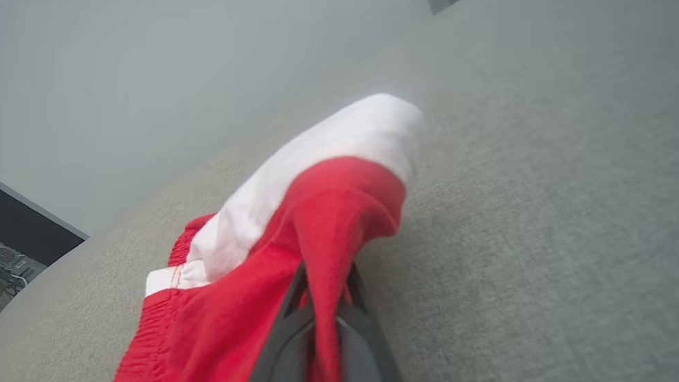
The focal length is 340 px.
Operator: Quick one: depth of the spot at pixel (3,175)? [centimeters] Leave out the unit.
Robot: 64.0
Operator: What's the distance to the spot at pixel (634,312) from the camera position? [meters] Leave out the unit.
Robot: 0.110
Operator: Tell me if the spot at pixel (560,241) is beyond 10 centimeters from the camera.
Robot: Yep
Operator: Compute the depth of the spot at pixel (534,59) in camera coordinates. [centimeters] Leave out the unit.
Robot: 21.8
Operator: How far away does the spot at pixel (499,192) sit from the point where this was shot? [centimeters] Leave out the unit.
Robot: 16.2
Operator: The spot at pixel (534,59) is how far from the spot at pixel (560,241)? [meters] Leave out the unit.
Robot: 0.135
